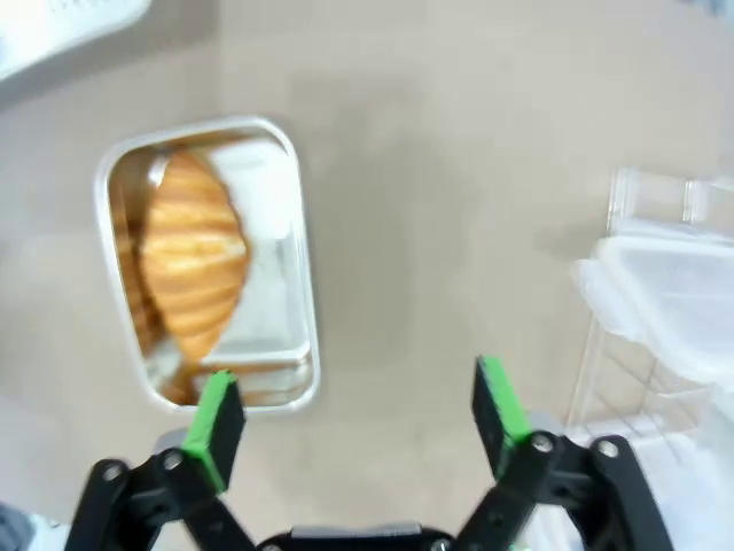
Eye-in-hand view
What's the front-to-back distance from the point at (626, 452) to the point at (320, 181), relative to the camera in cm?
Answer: about 19.1cm
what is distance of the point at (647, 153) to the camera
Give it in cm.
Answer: about 27.0cm
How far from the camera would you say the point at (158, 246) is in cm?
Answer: about 24.8cm
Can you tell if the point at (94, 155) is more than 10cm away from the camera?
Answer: yes
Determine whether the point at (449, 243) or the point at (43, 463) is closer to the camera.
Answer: the point at (449, 243)
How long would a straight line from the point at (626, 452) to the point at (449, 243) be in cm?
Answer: about 21.6cm
